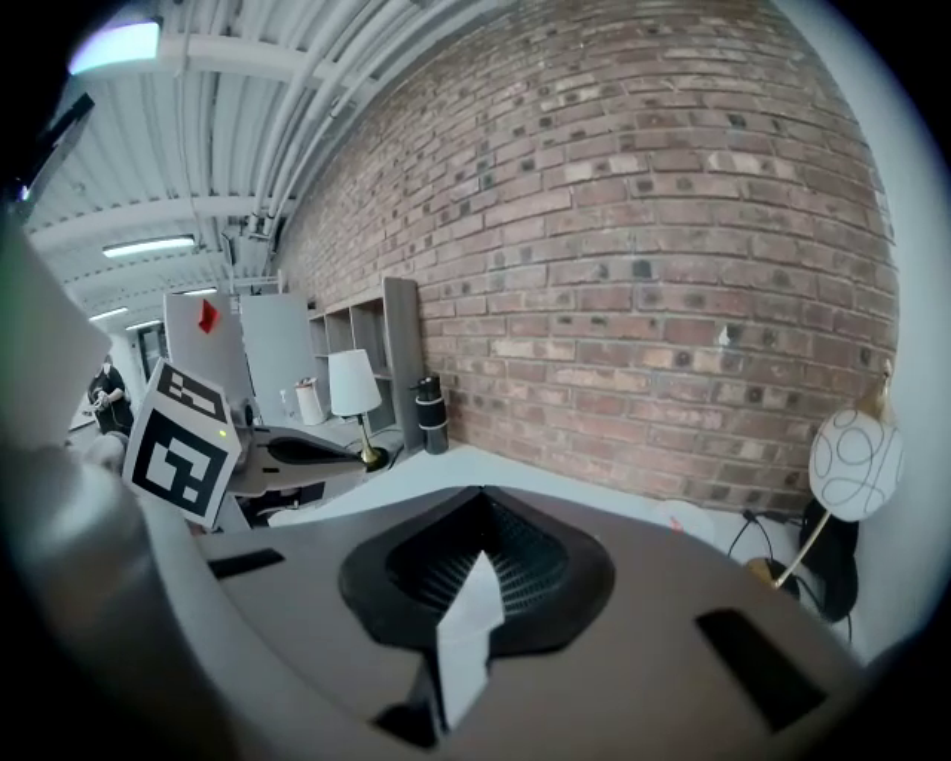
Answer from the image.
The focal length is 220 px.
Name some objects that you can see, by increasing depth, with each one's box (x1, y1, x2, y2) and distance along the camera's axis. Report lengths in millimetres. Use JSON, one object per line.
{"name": "white table lamp", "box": [328, 349, 388, 471], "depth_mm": 596}
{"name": "black cylindrical bottle", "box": [413, 375, 449, 455], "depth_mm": 665}
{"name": "gray cubby shelf", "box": [309, 278, 423, 452], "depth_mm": 668}

